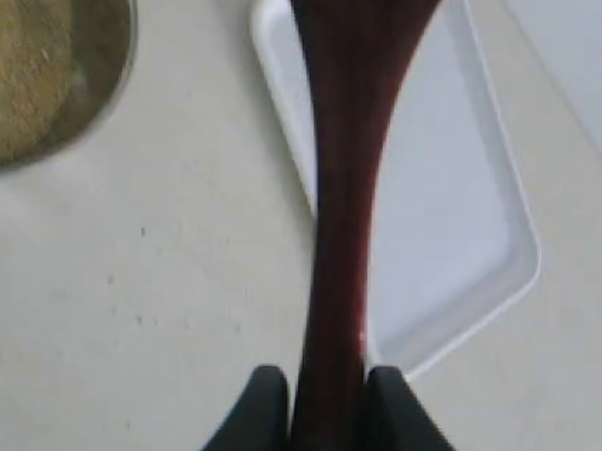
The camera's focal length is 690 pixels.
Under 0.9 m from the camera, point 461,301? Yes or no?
yes
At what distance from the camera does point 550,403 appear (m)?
Point 550,403 sits about 0.541 m away.
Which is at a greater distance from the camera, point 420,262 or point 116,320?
I'd go with point 420,262.
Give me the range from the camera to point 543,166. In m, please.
Approximately 0.565 m.
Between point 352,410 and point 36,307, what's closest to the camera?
Point 352,410 sits closer.
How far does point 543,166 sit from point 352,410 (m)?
approx 0.505 m
